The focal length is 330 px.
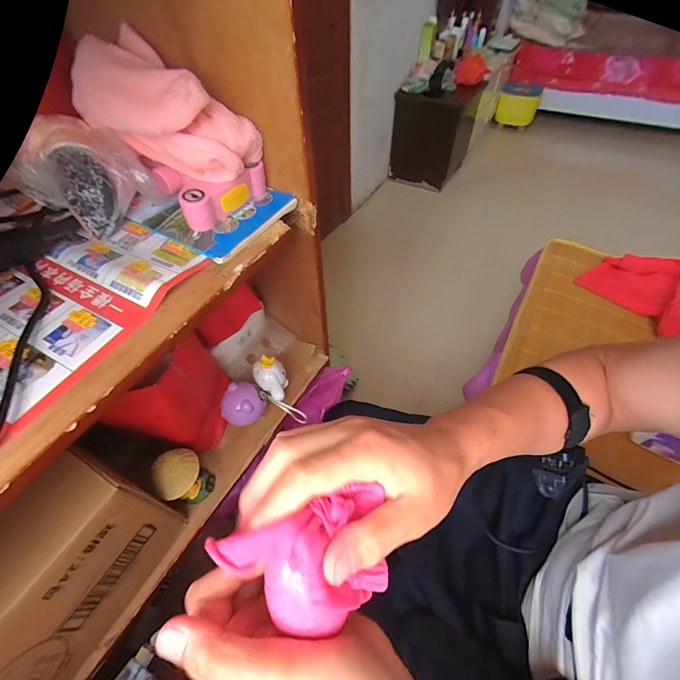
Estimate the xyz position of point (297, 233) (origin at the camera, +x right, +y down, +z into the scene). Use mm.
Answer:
(-61, -151, 469)

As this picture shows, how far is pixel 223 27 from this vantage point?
0.327 metres

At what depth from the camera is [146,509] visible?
382 millimetres

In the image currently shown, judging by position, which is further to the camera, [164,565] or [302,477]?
[164,565]

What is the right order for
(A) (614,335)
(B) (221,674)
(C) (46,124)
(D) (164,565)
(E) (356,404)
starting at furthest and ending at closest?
(A) (614,335), (E) (356,404), (D) (164,565), (C) (46,124), (B) (221,674)

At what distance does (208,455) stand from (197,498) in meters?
0.067

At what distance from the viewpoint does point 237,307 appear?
55.2 cm

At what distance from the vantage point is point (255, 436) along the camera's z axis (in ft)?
1.835

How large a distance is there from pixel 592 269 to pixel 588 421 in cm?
80.0

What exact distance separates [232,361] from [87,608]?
35.3 cm

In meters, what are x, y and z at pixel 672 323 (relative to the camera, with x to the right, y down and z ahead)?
(0.774, -0.039, 0.770)

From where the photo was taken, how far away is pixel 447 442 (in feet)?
0.802

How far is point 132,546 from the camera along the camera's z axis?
38.4cm

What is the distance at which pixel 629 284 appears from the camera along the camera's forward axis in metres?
0.872

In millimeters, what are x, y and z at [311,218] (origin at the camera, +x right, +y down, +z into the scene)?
(-37, -161, 437)

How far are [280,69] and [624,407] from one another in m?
0.458

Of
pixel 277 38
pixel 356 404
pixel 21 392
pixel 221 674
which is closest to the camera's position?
pixel 221 674

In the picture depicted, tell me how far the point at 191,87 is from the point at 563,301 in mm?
907

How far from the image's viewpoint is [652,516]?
0.958 feet

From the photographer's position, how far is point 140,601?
42.5 cm

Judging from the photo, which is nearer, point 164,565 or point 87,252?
point 87,252

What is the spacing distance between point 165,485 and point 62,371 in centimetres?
21.7

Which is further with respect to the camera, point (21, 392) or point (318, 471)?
point (21, 392)
